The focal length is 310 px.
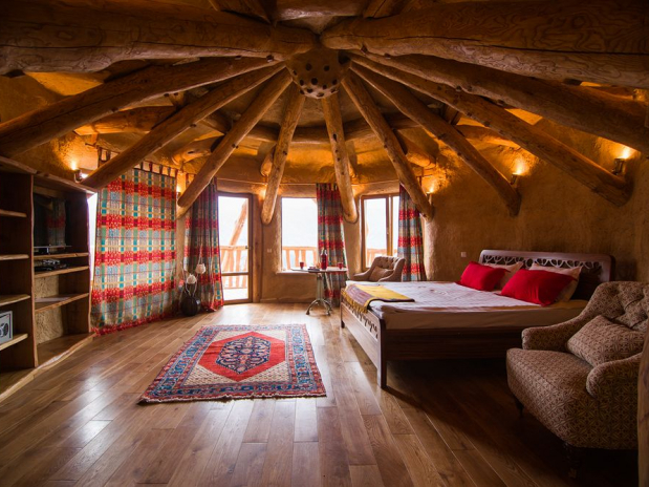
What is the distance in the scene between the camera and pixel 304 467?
1764mm

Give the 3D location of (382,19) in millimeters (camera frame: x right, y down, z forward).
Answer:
(448, -1751, 2439)

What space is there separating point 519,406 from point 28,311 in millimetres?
4361

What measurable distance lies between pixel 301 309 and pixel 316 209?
7.69 feet

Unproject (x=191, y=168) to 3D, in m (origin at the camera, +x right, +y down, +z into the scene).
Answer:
(-2.49, -1.40, 5.77)

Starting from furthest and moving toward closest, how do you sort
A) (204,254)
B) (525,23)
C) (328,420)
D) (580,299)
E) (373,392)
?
(204,254), (580,299), (373,392), (328,420), (525,23)

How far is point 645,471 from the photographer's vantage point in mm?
1127

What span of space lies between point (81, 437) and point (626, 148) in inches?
200

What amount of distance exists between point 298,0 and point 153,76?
1509 mm

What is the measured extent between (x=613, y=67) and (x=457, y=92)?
194 cm

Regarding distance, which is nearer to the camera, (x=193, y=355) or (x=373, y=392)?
(x=373, y=392)

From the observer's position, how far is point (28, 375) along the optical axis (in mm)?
2778

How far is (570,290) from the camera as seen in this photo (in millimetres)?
3235

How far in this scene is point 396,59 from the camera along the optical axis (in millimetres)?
2811

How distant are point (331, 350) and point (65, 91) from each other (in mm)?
4266

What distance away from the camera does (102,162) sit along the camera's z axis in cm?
420

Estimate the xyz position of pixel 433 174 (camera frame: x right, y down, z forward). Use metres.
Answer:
(2.02, -1.28, 5.82)

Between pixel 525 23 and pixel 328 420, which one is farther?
pixel 328 420

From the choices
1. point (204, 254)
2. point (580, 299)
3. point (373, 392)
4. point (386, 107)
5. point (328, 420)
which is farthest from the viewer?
point (204, 254)

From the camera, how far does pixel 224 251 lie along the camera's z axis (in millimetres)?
6819

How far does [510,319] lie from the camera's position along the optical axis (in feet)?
9.49

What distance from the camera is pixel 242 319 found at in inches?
201

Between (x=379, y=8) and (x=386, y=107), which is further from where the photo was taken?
(x=386, y=107)
